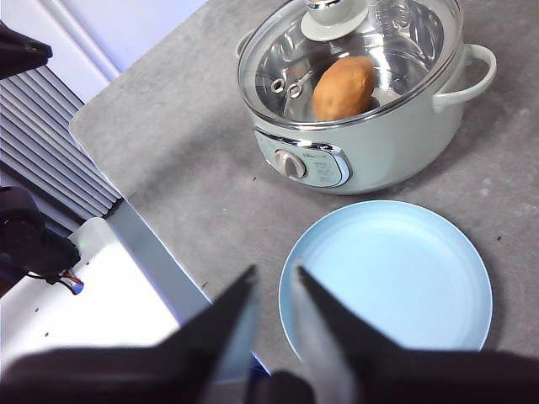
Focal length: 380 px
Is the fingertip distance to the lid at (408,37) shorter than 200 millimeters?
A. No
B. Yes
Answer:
A.
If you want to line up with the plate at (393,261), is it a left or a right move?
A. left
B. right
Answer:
B.
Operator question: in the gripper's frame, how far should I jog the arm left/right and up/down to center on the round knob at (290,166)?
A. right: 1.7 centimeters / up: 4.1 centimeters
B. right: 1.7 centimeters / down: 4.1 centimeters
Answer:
B.
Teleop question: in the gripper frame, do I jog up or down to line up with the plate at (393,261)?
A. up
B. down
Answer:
B.
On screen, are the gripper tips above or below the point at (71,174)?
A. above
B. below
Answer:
B.
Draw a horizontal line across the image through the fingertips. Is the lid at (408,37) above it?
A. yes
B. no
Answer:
A.
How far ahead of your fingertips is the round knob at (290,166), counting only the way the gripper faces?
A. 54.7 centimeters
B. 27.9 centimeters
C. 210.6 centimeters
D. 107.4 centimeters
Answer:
B.
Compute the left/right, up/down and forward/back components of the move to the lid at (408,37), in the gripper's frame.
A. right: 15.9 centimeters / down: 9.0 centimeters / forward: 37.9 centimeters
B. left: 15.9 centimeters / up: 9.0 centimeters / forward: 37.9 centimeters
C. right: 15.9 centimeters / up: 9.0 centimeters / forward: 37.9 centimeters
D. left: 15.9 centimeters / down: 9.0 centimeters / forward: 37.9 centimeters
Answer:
C.
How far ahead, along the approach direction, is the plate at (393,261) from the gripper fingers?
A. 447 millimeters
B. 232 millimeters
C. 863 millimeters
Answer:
B.
